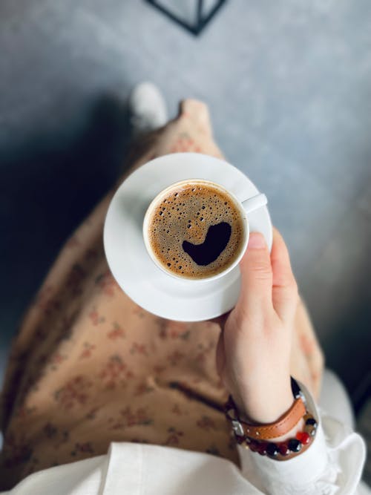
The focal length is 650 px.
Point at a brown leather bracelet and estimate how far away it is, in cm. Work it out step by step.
Position in the image: (268, 427)
Endpoints: (232, 424), (302, 417)
Apparent size = √((302 - 232)² + (424 - 417)²) = 70 px
True size ≈ 5.3 cm
Depth = focal length · true size / apparent size = 650 · 5.3 / 70 = 49.2 cm
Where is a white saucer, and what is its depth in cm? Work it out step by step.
Position in the image: (137, 255)
Endpoints: (165, 316), (179, 153)
Apparent size = √((179 - 165)² + (316 - 153)²) = 164 px
True size ≈ 12.8 cm
Depth = focal length · true size / apparent size = 650 · 12.8 / 164 = 50.7 cm
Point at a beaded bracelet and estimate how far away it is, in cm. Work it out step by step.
Position in the image: (285, 445)
Endpoints: (237, 442), (315, 433)
Apparent size = √((315 - 237)² + (442 - 433)²) = 79 px
True size ≈ 5.9 cm
Depth = focal length · true size / apparent size = 650 · 5.9 / 79 = 48.5 cm
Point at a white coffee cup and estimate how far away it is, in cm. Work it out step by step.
Position in the image: (239, 207)
Endpoints: (144, 241), (266, 204)
Apparent size = √((266 - 144)² + (241 - 204)²) = 127 px
True size ≈ 9.4 cm
Depth = focal length · true size / apparent size = 650 · 9.4 / 127 = 48.1 cm
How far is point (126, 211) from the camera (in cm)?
50.5
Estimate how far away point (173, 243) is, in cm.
50.6
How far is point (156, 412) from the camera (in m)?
0.56
